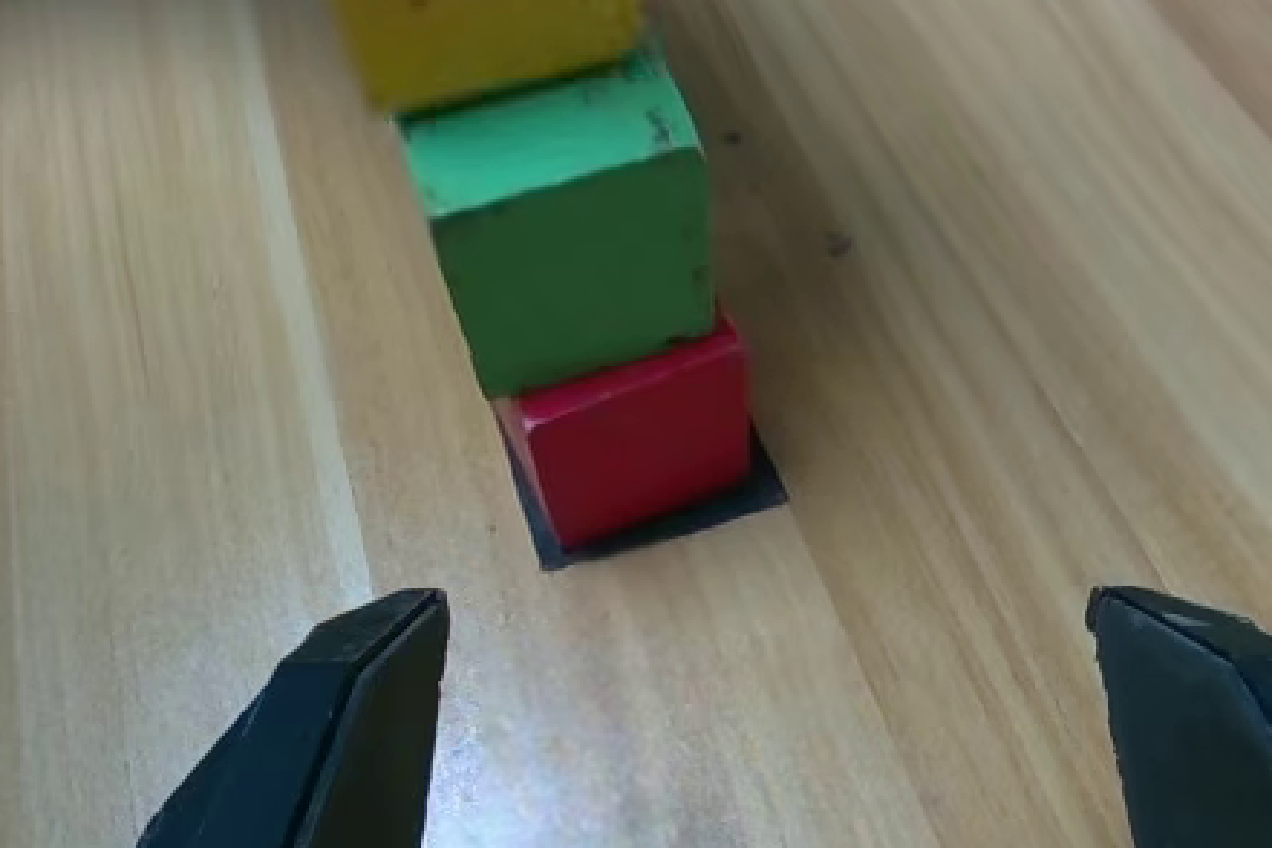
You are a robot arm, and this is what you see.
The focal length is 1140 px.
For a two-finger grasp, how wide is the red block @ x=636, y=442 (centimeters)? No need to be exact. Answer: 4 cm
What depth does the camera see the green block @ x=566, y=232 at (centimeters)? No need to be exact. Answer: 16 cm
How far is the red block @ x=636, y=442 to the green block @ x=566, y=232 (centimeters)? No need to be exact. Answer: 4 cm
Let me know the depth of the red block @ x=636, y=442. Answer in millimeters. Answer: 194 mm
